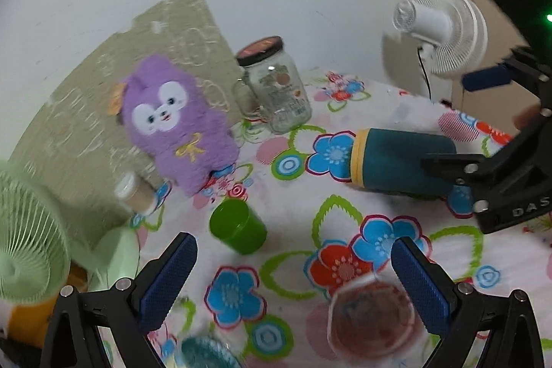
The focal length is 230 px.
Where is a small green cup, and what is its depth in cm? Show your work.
Location: (232, 217)
Endpoints: (217, 206), (258, 248)
Span in the image = √((258 - 217)² + (248 - 206)²) = 59 px
True span ≈ 6.7 cm
Distance = focal length · true span / span in the image = 230 · 6.7 / 59 = 26.1 cm
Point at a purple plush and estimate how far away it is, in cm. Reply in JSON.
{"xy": [168, 119], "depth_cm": 29.5}
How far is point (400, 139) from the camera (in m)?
0.215
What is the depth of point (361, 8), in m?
0.517
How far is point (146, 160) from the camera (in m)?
0.376
